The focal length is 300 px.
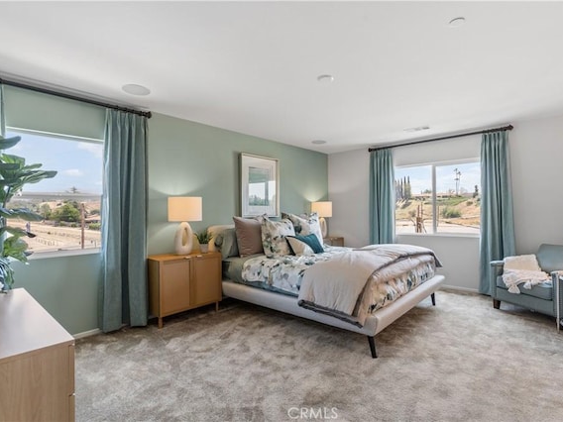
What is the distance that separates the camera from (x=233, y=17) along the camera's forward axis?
1.80m

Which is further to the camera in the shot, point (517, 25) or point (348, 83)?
point (348, 83)

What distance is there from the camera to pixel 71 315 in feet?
9.63

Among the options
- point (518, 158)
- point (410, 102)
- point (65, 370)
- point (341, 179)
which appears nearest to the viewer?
point (65, 370)

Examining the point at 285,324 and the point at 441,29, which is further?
the point at 285,324

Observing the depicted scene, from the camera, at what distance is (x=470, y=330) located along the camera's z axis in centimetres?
304

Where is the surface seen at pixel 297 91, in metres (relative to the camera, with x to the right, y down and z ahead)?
(0.17, -1.19, 2.94)

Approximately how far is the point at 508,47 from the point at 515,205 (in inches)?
110

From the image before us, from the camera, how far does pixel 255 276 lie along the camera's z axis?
3449 mm

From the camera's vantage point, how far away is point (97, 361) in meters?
2.50

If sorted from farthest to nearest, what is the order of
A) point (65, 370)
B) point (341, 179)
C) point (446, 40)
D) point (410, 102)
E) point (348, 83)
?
point (341, 179) > point (410, 102) > point (348, 83) > point (446, 40) > point (65, 370)

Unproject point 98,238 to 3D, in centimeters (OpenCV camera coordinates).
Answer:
(-196, 29, 320)

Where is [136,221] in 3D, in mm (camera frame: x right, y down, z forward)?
(-1575, 113, 3224)

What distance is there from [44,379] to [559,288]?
4.20 metres

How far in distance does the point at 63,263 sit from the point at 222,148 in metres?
2.34

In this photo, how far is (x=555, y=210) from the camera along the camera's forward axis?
3.84m

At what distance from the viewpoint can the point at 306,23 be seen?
1852 millimetres

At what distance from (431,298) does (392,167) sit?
7.56 feet

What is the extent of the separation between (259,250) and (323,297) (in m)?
1.47

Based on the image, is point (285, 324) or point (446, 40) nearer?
point (446, 40)

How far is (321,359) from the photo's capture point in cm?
249

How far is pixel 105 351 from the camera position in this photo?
8.80 feet

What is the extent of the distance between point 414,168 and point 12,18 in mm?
5194
